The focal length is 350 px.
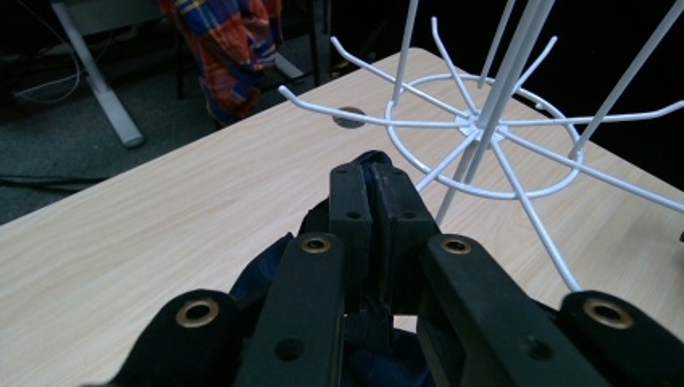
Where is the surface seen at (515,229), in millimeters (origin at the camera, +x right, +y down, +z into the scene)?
(198, 41, 398)

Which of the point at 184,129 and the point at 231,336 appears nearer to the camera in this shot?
the point at 231,336

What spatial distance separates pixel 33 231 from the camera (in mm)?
355

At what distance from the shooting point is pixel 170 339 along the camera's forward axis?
55 mm

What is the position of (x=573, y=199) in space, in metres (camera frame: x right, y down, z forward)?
(0.290, 0.007, 0.436)

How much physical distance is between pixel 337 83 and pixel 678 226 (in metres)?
0.491

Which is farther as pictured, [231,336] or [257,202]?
[257,202]

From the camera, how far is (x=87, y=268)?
33.3 centimetres

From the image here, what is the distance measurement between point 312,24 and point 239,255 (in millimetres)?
1126

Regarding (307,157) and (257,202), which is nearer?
(257,202)

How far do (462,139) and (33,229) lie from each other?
0.517 metres

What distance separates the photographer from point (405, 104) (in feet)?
1.771

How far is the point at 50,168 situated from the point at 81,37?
0.506m

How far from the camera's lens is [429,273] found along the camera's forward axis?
0.075 meters

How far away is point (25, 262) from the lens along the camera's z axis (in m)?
0.333

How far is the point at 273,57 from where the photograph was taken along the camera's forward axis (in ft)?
3.262

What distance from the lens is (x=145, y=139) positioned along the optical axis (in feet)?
4.417
